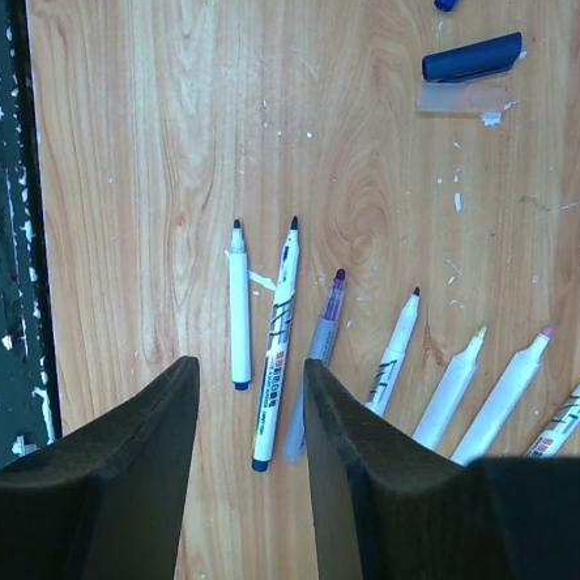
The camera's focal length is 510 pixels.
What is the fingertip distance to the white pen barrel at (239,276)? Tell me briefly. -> 113 millimeters, roughly.
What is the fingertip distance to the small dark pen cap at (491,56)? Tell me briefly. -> 180 millimeters, roughly.
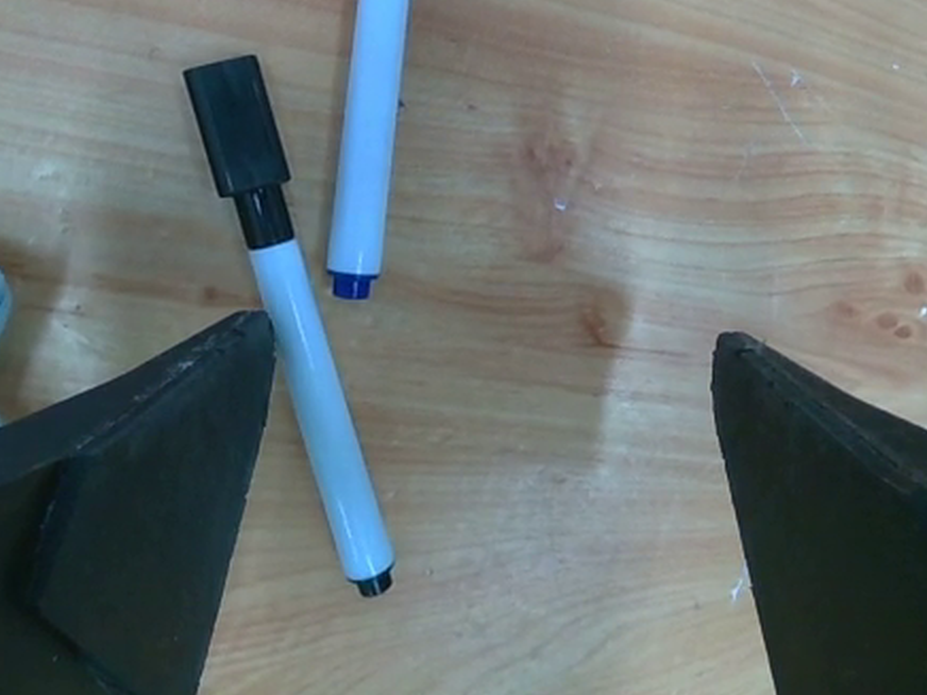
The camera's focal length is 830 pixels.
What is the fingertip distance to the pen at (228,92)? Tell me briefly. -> 63 millimeters, roughly.
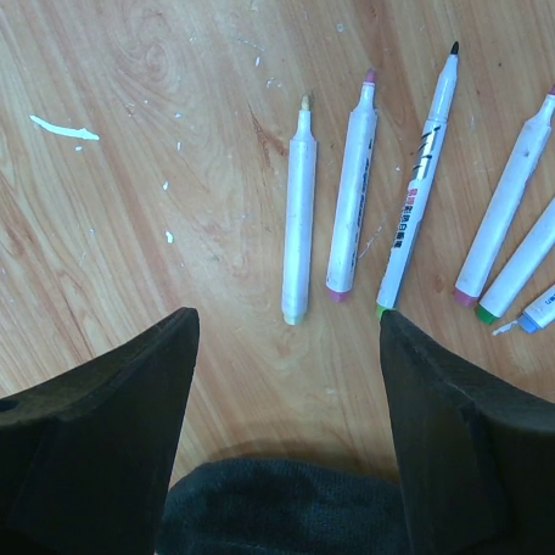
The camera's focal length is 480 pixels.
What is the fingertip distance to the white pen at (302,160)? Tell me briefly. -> 98 millimeters, roughly.
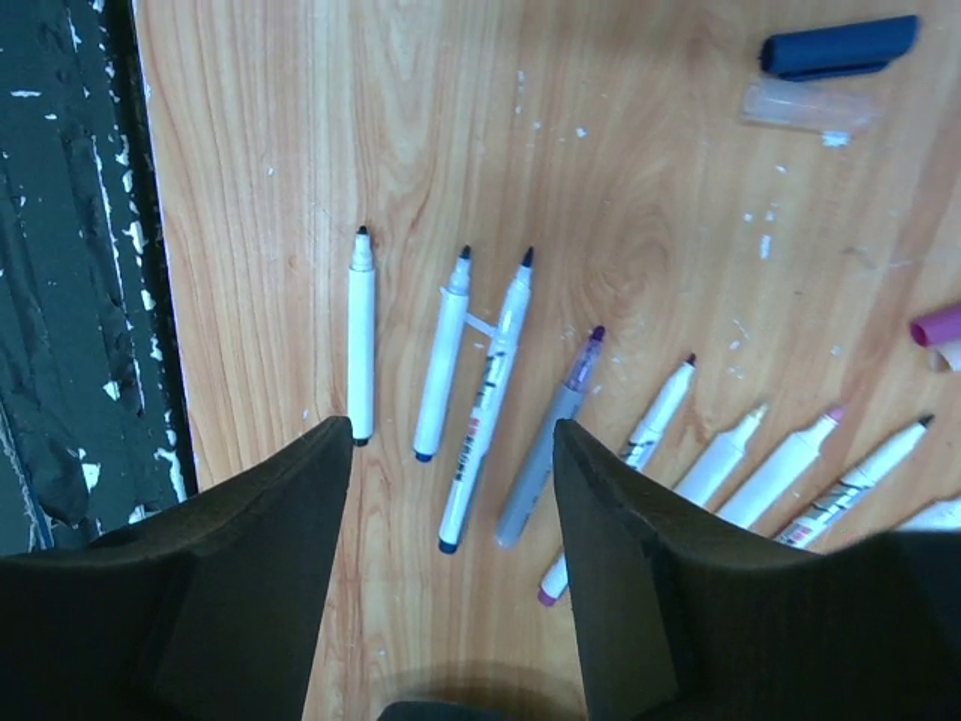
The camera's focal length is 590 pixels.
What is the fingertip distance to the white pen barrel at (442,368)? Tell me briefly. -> 72 millimeters, roughly.
